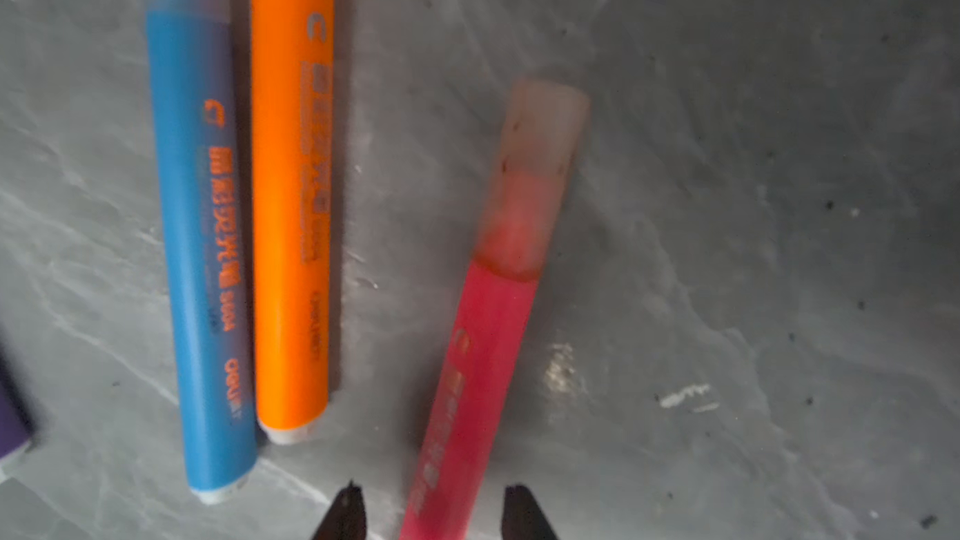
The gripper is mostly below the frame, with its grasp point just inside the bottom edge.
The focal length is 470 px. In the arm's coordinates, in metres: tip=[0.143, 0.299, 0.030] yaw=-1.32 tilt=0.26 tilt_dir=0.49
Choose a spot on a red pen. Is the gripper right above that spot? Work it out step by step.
Red pen: pixel (462, 419)
Going straight down, the gripper lands at: (428, 474)
Gap right in the picture ≈ 0.007 m
Gap up in the picture ≈ 0.013 m
Picture right, in the arm's axes = (cos(yaw), sin(yaw)) = (cos(-1.32), sin(-1.32)) = (0.248, -0.969)
Picture up, in the arm's axes = (-sin(yaw), cos(yaw)) = (0.969, 0.248)
Move = gap right × picture right + gap up × picture up = 0.007 × (0.248, -0.969) + 0.013 × (0.969, 0.248) = (0.014, -0.004) m
Target = tip + move = (0.143, 0.299) + (0.014, -0.004) = (0.157, 0.295) m
Length of the move = √(0.014² + (-0.004)²) = 0.015 m
Lined up (within 0.02 m)? 0.015 < 0.02, so yes
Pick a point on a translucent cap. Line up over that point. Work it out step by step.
Translucent cap: pixel (534, 182)
Going straight down, the gripper lands at: (428, 474)
Gap right in the picture ≈ 0.021 m
Gap up in the picture ≈ 0.061 m
Picture right, in the arm's axes = (cos(yaw), sin(yaw)) = (cos(-1.32), sin(-1.32)) = (0.248, -0.969)
Picture up, in the arm's axes = (-sin(yaw), cos(yaw)) = (0.969, 0.248)
Move = gap right × picture right + gap up × picture up = 0.021 × (0.248, -0.969) + 0.061 × (0.969, 0.248) = (0.064, -0.005) m
Target = tip + move = (0.143, 0.299) + (0.064, -0.005) = (0.207, 0.294) m
Length of the move = √(0.064² + (-0.005)²) = 0.064 m
Lined up already (within 0.02 m)? 0.064 ≥ 0.02, so no
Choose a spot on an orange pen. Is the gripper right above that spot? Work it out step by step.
Orange pen: pixel (291, 168)
Going straight down, the gripper lands at: (428, 474)
Gap right in the picture ≈ -0.026 m
Gap up in the picture ≈ 0.063 m
Picture right, in the arm's axes = (cos(yaw), sin(yaw)) = (cos(-1.32), sin(-1.32)) = (0.248, -0.969)
Picture up, in the arm's axes = (-sin(yaw), cos(yaw)) = (0.969, 0.248)
Move = gap right × picture right + gap up × picture up = -0.026 × (0.248, -0.969) + 0.063 × (0.969, 0.248) = (0.055, 0.041) m
Target = tip + move = (0.143, 0.299) + (0.055, 0.041) = (0.198, 0.340) m
Length of the move = √(0.055² + 0.041²) = 0.069 m
Lined up (within 0.02 m)? 0.069 ≥ 0.02, so no
